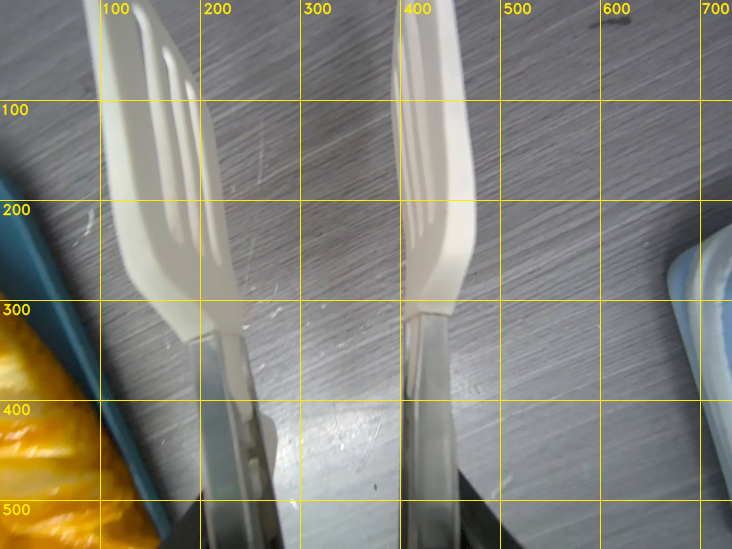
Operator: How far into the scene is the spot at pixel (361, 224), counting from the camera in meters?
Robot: 0.149 m
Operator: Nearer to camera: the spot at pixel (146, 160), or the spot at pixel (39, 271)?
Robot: the spot at pixel (146, 160)
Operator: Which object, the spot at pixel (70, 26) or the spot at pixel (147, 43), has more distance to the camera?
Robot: the spot at pixel (70, 26)
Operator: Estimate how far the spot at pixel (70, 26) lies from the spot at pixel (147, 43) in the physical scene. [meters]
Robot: 0.121 m
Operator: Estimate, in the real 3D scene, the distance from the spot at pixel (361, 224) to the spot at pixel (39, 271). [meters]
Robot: 0.159 m
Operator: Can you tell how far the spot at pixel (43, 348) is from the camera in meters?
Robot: 0.136 m
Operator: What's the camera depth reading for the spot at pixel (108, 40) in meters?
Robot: 0.056 m
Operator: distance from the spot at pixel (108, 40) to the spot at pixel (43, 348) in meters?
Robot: 0.154 m
